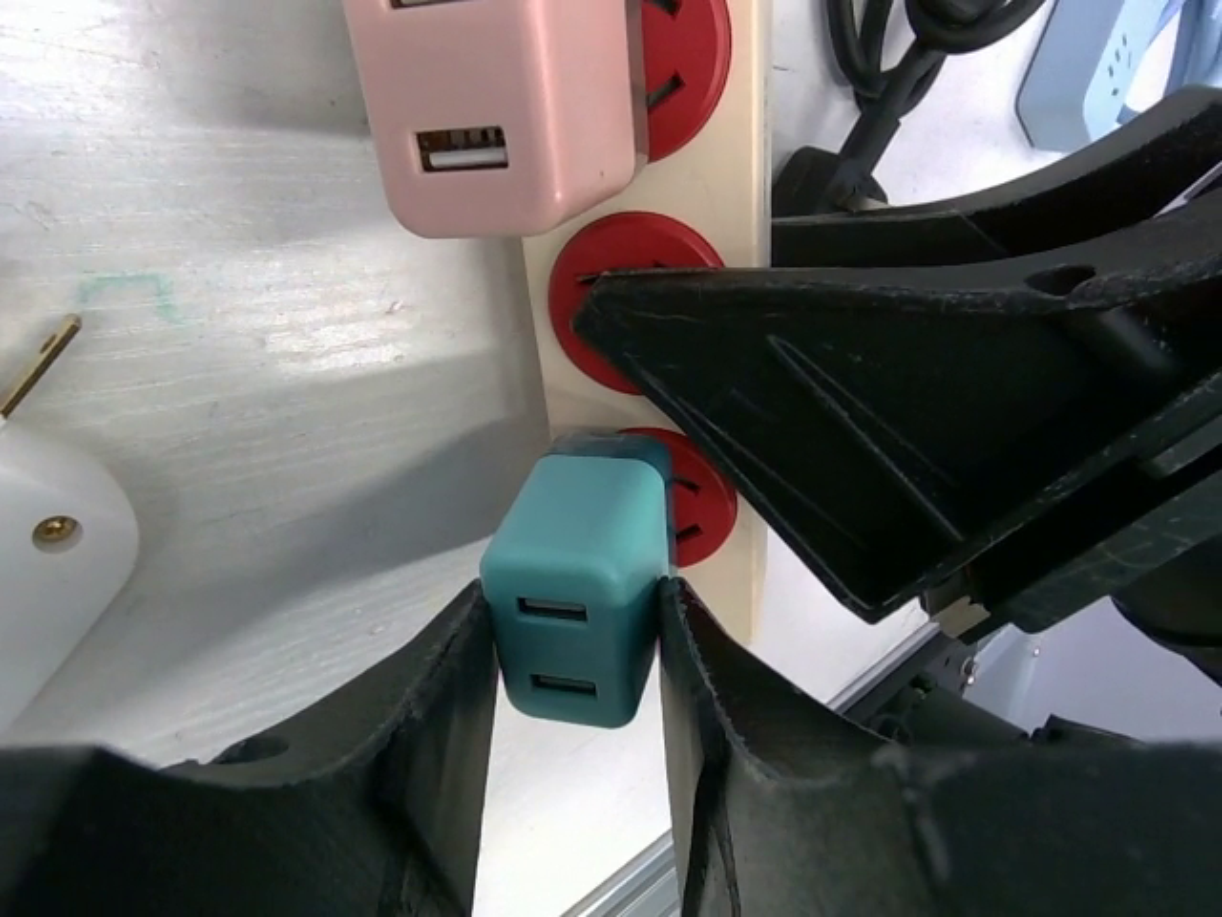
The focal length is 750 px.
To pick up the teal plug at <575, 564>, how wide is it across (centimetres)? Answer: 3.1
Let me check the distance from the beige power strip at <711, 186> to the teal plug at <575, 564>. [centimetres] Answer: 6.8
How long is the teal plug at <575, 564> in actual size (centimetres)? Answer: 5.6
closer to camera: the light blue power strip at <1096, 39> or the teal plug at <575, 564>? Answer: teal plug
